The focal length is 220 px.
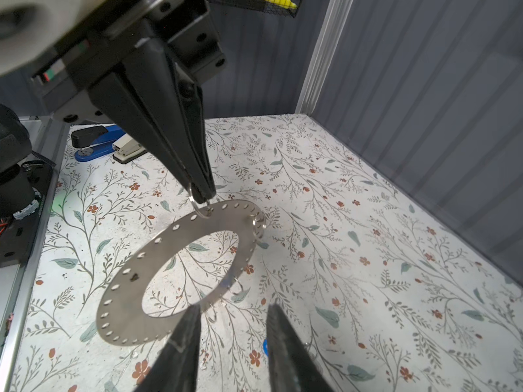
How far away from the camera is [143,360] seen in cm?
22.6

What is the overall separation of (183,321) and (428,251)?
497 mm

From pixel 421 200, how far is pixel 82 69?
67.5cm

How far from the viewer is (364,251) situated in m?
0.410

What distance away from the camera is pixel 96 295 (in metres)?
0.254

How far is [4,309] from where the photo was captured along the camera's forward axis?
0.723ft

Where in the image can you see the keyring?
(195, 200)

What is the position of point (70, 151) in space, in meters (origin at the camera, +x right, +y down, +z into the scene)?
(-0.404, -0.088, 0.416)

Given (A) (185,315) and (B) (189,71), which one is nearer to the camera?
(A) (185,315)

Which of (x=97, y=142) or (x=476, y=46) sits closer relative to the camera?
(x=97, y=142)

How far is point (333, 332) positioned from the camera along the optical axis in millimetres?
300

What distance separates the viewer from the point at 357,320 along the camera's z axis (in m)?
0.319

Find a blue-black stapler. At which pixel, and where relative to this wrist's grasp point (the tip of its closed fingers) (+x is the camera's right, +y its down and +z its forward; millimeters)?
(95, 142), offset (-325, -150, 312)

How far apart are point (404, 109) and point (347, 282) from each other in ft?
1.448

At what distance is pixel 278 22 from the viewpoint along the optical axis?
61.4 centimetres

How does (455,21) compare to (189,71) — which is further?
(455,21)

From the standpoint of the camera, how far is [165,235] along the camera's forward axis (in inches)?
4.84

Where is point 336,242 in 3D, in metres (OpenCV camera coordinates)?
(0.129, 0.077, 0.410)
